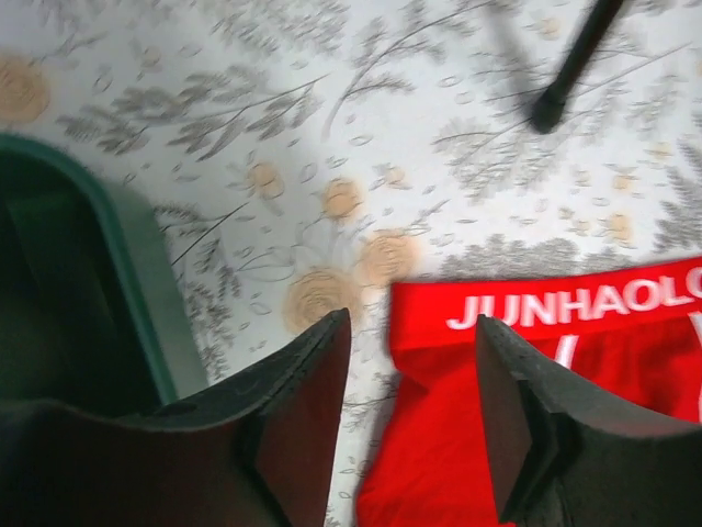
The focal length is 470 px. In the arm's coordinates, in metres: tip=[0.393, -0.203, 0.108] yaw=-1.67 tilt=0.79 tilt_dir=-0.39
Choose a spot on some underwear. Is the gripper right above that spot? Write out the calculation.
Underwear: pixel (699, 335)
Going straight down, the gripper lands at: (361, 282)
Error right in the image ≈ 0.213 m
Error up in the image ≈ -0.041 m
Image right, in the arm's axes = (cos(yaw), sin(yaw)) = (cos(-1.67), sin(-1.67)) = (-0.099, -0.995)
Image up, in the arm's axes = (-sin(yaw), cos(yaw)) = (0.995, -0.099)
Move = error right × image right + error up × image up = 0.213 × (-0.099, -0.995) + (-0.041) × (0.995, -0.099) = (-0.062, -0.208) m
Target = tip + move = (0.393, -0.203) + (-0.062, -0.208) = (0.331, -0.411) m
Length of the move = √((-0.062)² + (-0.208)²) = 0.217 m
Lined up (within 0.02 m)? 0.217 ≥ 0.02, so no
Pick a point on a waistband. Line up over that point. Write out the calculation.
Waistband: pixel (551, 307)
Going straight down, the gripper lands at: (361, 282)
Error right in the image ≈ 0.107 m
Error up in the image ≈ -0.018 m
Image right, in the arm's axes = (cos(yaw), sin(yaw)) = (cos(-1.67), sin(-1.67)) = (-0.099, -0.995)
Image up, in the arm's axes = (-sin(yaw), cos(yaw)) = (0.995, -0.099)
Move = error right × image right + error up × image up = 0.107 × (-0.099, -0.995) + (-0.018) × (0.995, -0.099) = (-0.029, -0.105) m
Target = tip + move = (0.393, -0.203) + (-0.029, -0.105) = (0.364, -0.308) m
Length of the move = √((-0.029)² + (-0.105)²) = 0.109 m
Already lined up (within 0.02 m)? 0.109 ≥ 0.02, so no
